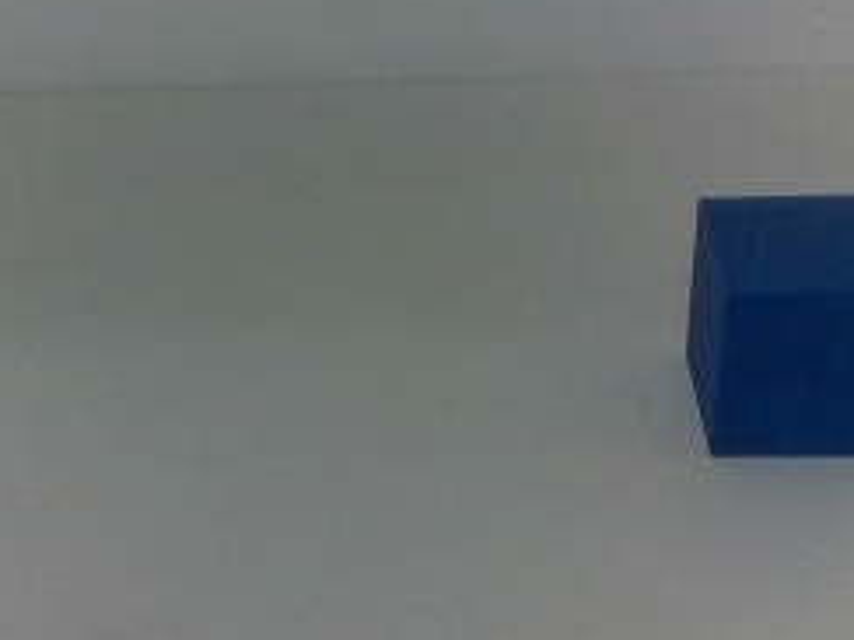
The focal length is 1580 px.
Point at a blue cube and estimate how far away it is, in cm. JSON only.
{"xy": [817, 285], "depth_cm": 38.8}
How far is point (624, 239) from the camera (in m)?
0.52
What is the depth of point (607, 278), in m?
0.50
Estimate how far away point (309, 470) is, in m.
0.42
